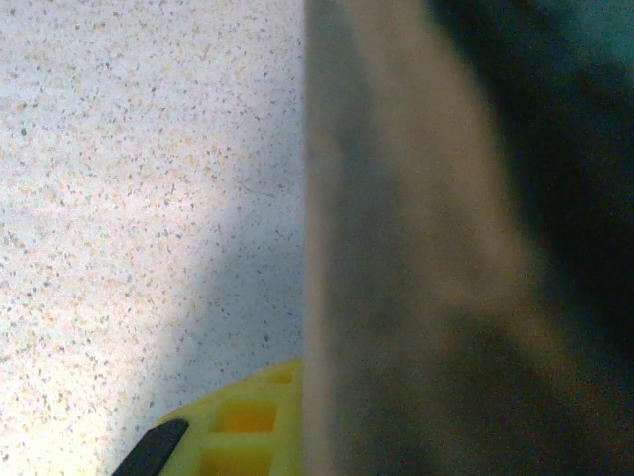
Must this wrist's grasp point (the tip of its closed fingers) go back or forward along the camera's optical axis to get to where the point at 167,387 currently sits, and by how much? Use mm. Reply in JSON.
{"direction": "forward", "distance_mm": 192}

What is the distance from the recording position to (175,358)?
0.947 ft

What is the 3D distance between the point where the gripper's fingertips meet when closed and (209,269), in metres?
0.226

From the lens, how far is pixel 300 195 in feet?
1.079

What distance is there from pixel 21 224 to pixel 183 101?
14.7cm

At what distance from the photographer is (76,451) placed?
264mm

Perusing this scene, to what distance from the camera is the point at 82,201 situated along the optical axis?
0.280 metres

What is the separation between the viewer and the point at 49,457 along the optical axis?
0.852 ft

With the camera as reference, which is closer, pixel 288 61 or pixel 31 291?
pixel 31 291

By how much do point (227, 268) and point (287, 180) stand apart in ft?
0.289

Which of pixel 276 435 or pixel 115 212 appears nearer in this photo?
pixel 276 435

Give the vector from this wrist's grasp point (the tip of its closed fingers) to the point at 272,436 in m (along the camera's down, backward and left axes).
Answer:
(-0.004, 0.034, 0.008)

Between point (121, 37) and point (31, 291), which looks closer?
point (31, 291)

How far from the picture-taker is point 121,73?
29.6cm

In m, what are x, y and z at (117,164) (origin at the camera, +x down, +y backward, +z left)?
(-0.055, -0.290, 0.151)

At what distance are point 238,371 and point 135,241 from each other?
0.416 ft

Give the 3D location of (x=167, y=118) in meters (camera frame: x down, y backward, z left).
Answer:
(-0.094, -0.303, 0.118)

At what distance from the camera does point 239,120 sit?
1.049ft

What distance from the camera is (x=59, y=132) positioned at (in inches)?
11.03

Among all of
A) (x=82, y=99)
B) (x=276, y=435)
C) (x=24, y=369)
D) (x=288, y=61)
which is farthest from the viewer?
(x=288, y=61)

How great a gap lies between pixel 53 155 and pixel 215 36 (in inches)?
6.22

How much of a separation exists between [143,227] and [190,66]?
0.136 metres

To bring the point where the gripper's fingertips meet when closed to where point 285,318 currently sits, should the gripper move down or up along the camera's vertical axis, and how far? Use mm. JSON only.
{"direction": "down", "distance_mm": 32}

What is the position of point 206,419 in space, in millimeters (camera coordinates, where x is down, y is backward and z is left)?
(31, -66, 19)

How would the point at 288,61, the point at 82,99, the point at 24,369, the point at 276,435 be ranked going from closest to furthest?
the point at 276,435 → the point at 24,369 → the point at 82,99 → the point at 288,61

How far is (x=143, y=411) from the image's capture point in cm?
27.9

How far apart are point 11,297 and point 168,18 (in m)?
0.242
